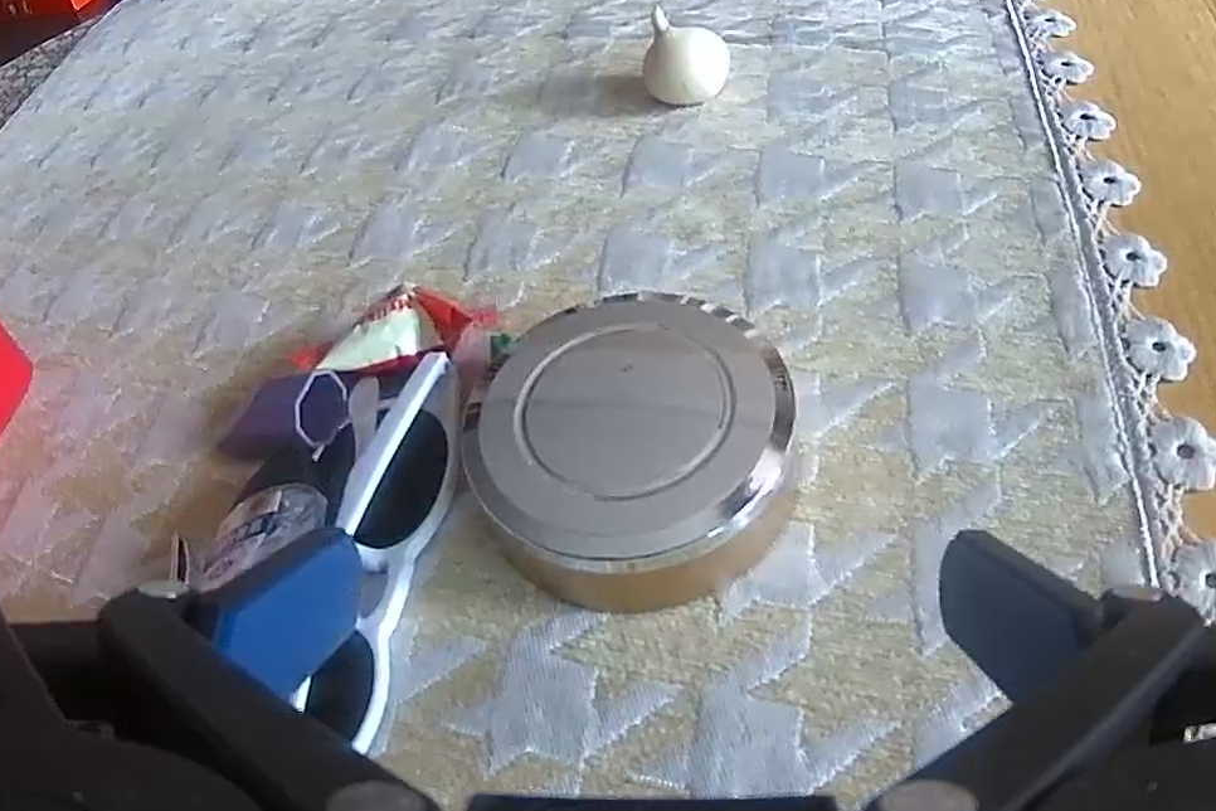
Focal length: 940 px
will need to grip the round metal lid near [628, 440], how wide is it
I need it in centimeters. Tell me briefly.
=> Best guess: 7.3 cm.
